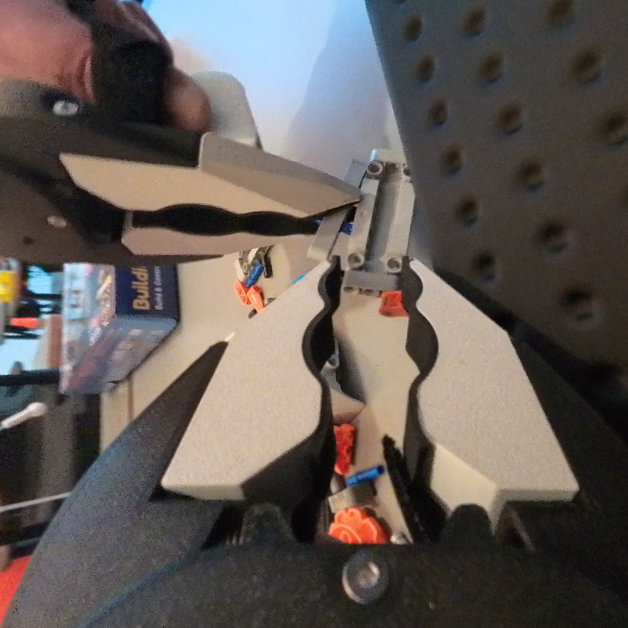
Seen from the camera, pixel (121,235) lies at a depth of 181 millimeters.
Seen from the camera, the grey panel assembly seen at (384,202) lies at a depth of 166 millimeters.
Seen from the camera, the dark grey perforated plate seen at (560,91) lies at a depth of 106 millimeters.
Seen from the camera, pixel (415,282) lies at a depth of 119 millimeters.
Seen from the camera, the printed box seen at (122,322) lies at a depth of 399 millimeters.
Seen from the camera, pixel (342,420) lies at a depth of 207 millimeters.
